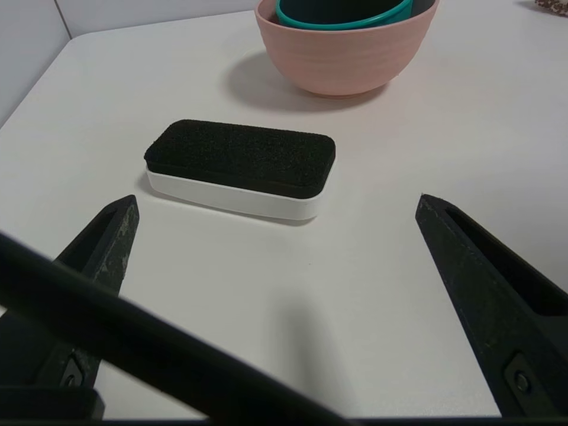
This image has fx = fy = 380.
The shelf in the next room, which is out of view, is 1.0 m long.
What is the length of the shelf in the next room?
1.0 m
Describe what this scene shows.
A black-and-white eraser lies on a white tabletop, with a pink bowl holding a teal container behind it. Dark gripper fingers are visible at the left and right edges, and a blurry dark bar crosses the lower left.
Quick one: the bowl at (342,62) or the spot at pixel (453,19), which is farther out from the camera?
The spot at pixel (453,19).
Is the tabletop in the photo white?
Yes, it's white.
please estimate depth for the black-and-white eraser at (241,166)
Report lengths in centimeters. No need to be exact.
24 cm.
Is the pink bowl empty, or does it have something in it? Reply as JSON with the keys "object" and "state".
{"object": "pink bowl", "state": "has something in it"}
